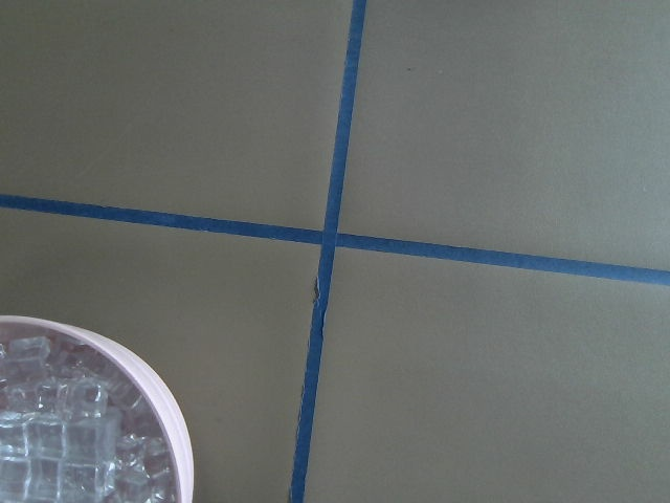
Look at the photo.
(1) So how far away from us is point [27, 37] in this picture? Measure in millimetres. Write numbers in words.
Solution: Three hundred seventy-eight millimetres
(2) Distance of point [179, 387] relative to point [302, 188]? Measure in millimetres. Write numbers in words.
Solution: One hundred seventy-two millimetres
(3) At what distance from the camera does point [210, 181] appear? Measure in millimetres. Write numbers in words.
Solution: Three hundred sixty-four millimetres
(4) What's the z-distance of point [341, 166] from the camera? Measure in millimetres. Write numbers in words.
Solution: Three hundred sixty millimetres
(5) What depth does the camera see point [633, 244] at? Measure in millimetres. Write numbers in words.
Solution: Three hundred forty-seven millimetres
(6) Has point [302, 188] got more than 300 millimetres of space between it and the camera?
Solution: Yes
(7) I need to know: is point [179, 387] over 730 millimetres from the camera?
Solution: No
